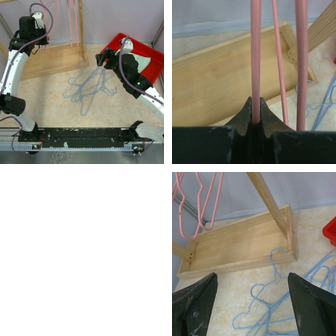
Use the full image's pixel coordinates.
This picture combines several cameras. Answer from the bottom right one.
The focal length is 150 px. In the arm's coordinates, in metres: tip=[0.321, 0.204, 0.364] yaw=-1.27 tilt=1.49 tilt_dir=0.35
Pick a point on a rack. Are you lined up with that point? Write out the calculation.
Rack: pixel (266, 196)
Spot straight below the gripper: (311, 327)
Error right in the image ≈ -0.019 m
Error up in the image ≈ 0.281 m
Image right, in the arm's axes = (cos(yaw), sin(yaw)) = (cos(-1.27), sin(-1.27)) = (0.296, -0.955)
Image up, in the arm's axes = (-sin(yaw), cos(yaw)) = (0.955, 0.296)
Move = error right × image right + error up × image up = -0.019 × (0.296, -0.955) + 0.281 × (0.955, 0.296) = (0.263, 0.101) m
Target = tip + move = (0.321, 0.204) + (0.263, 0.101) = (0.584, 0.305) m
Distance to move = √(0.263² + 0.101²) = 0.282 m
Lined up (within 0.02 m)? 0.282 ≥ 0.02, so no
